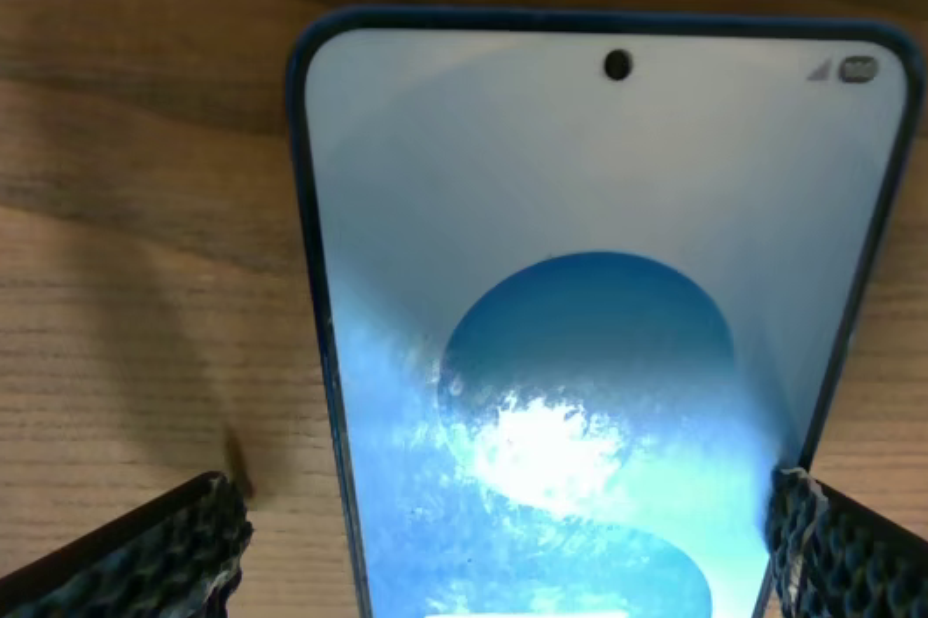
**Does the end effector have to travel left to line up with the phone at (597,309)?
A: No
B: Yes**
A

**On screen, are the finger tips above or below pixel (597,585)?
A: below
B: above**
B

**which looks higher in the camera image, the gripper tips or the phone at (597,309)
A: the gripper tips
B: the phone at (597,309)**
B

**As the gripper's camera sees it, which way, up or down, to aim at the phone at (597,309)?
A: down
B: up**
B

